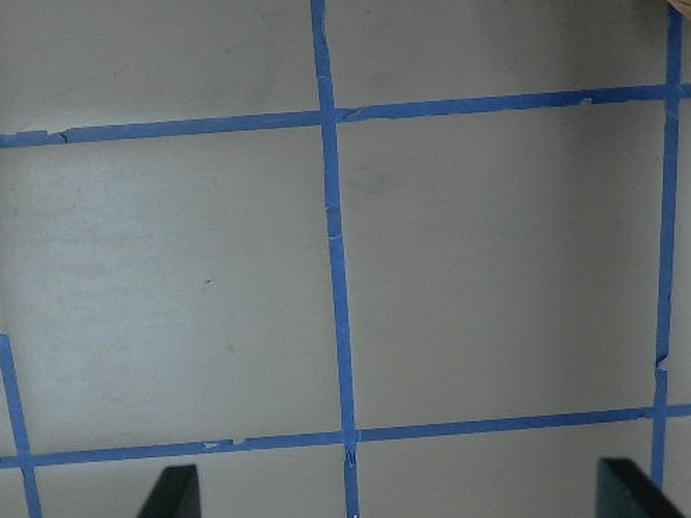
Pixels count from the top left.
How far off is point [396, 348] from whoever took this picture? I need it in cm. Tell me briefly.
Answer:
47.9 cm from the camera.
What's the length of the vector from point [7, 416] to point [635, 113]? I need it in cm. Tell me briefly.
Answer:
Estimated: 49.8 cm.
Can you estimate how far point [308, 301] is from point [327, 344]? I need it in cm. Tell me briefly.
Answer:
Around 3.6 cm.
distance from camera to point [308, 301]? I need it in cm. Tell me briefly.
Answer:
About 46.8 cm.
